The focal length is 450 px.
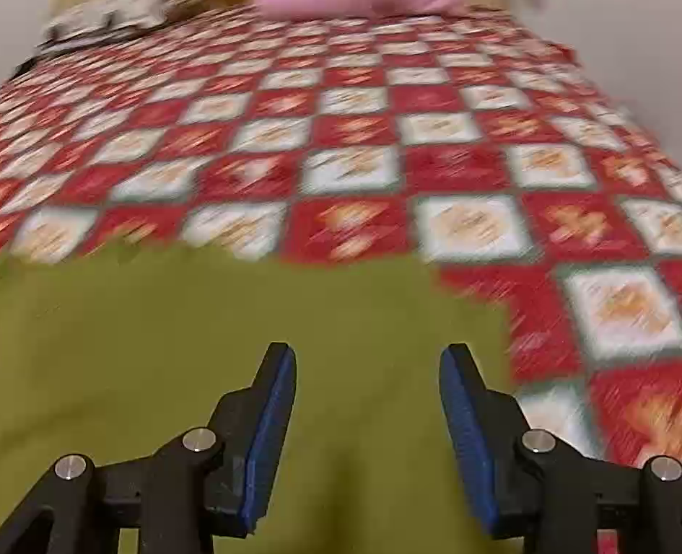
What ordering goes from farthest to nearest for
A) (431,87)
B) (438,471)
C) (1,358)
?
(431,87) > (1,358) > (438,471)

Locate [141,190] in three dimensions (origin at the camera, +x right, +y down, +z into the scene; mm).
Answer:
(-194, -81, 397)

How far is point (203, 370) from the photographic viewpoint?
23.7 centimetres

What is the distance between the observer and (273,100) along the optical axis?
553 mm

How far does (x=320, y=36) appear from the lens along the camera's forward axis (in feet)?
2.78

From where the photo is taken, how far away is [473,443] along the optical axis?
0.08m

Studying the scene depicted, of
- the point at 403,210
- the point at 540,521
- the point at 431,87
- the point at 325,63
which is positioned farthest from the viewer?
the point at 325,63

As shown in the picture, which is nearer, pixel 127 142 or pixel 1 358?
pixel 1 358

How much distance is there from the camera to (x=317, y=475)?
0.618 ft

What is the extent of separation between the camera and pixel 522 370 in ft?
0.76

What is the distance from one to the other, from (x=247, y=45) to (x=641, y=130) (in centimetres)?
75.4

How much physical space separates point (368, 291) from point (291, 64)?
550mm

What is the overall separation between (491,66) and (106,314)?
662 mm

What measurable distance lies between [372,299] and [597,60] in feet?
6.11

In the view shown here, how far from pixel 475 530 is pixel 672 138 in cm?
176.4

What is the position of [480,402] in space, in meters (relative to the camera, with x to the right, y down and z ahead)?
(0.028, 0.026, 0.087)

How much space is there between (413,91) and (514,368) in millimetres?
438

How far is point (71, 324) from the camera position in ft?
0.87

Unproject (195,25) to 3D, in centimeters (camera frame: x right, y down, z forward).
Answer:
(-45.2, -74.4, 114.1)

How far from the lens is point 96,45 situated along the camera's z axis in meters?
1.14

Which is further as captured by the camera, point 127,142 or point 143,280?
point 127,142

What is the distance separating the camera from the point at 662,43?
1206 millimetres
